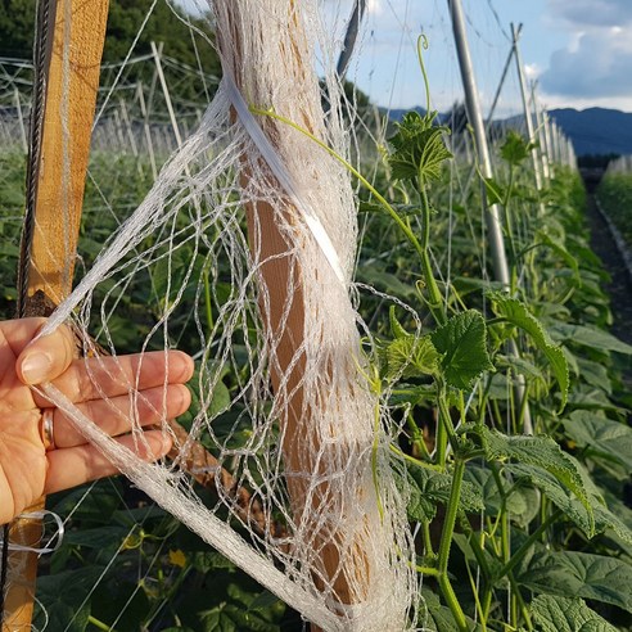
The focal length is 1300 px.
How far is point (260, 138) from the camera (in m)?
0.85
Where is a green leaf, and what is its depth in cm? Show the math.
Location: (536, 335)
Edge pixels: (497, 292), (567, 398)
Size in the image = √((567 - 497)² + (398 - 292)²) = 127 px
True size ≈ 9.0 cm
Distance = focal length · true size / size in the image = 1300 · 9.0 / 127 = 92.1 cm
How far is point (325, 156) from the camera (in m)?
0.87
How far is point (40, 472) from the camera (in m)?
0.95
